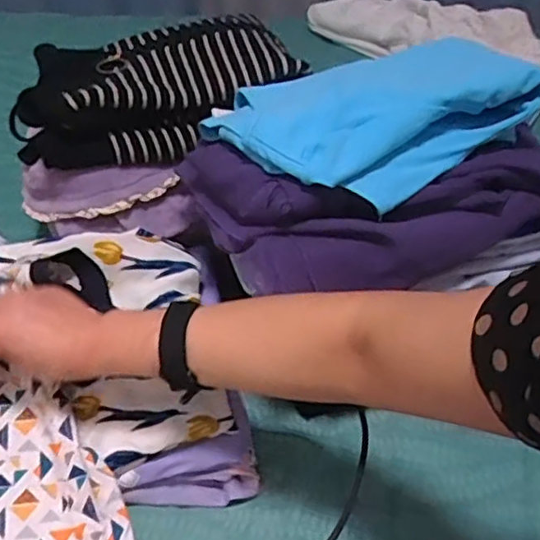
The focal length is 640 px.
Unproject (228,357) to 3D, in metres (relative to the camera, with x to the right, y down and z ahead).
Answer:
(-0.030, 0.062, 0.450)

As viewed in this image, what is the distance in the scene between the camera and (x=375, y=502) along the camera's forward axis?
582mm

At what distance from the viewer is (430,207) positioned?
539mm

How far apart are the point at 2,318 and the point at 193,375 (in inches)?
6.33

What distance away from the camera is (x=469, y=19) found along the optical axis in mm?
1127

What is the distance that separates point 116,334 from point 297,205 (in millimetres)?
176

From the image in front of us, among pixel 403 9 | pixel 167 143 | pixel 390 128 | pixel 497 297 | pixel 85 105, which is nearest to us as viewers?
pixel 497 297

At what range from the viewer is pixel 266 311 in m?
0.447

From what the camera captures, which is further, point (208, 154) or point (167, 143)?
point (167, 143)

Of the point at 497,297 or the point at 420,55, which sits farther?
the point at 420,55

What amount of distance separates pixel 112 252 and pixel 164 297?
0.070m

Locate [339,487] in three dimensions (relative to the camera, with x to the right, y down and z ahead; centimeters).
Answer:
(6.5, 20.1, 58.8)

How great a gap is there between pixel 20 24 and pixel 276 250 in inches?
36.71

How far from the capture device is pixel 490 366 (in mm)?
301

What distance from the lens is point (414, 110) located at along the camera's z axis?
54.3 cm

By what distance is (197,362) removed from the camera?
1.525ft

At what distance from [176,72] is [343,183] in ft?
0.863

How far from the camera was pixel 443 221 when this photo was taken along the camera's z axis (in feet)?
1.785

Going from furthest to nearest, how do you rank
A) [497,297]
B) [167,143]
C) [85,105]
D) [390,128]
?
[167,143] > [85,105] > [390,128] > [497,297]

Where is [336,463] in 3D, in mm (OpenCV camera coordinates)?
(63, 184, 606)

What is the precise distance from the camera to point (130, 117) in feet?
2.081

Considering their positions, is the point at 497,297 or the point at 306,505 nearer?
the point at 497,297

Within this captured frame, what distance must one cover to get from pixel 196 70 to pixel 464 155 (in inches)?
11.60
